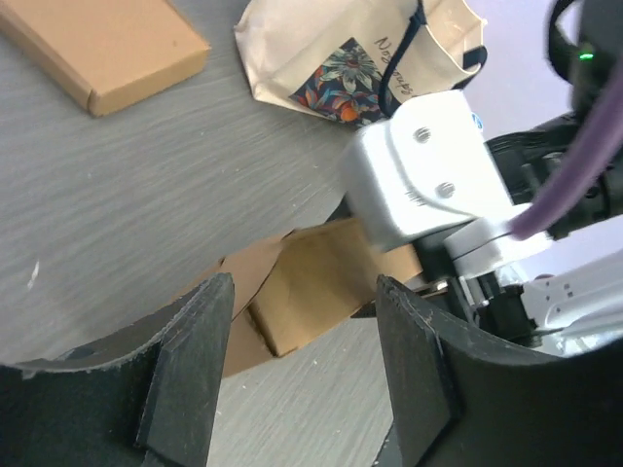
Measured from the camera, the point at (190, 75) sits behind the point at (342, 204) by 25cm.
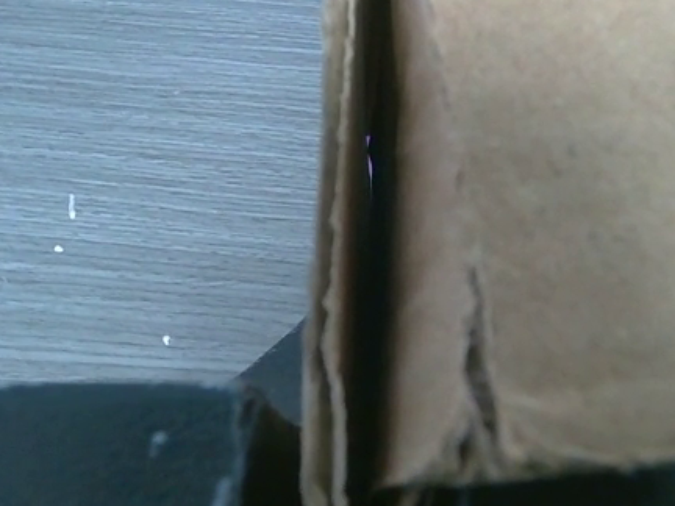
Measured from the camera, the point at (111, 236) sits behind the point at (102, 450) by 20cm.
